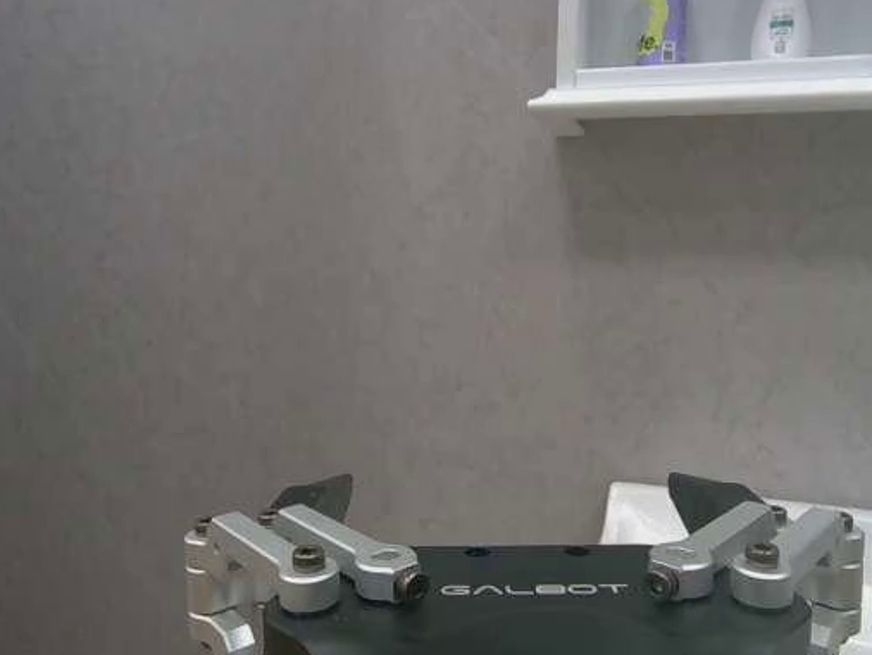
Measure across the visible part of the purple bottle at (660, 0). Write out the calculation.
Actual size: about 4.0 cm
Edges: (641, 0), (686, 0)
Apparent size = 686 - 641 = 45 px
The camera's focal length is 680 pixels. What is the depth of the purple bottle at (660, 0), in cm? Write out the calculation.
Depth = focal length * actual size / apparent size = 680 * 4.0 / 45 = 60.4 cm
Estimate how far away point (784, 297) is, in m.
0.658
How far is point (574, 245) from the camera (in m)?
0.716
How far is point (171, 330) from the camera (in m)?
0.893
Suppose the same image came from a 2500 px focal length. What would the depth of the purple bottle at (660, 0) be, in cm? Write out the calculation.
Depth = focal length * actual size / apparent size = 2500 * 4.0 / 45 = 222.2 cm
